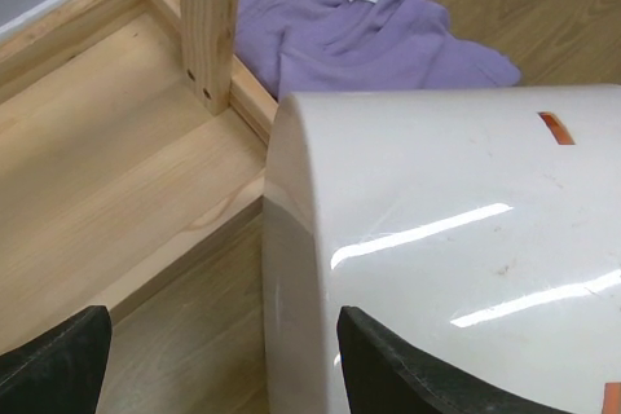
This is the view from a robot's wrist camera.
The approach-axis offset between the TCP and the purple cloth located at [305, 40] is 35 centimeters.
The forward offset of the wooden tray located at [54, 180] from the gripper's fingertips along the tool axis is 25 centimeters.
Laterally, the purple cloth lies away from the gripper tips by 6 centimeters to the right.
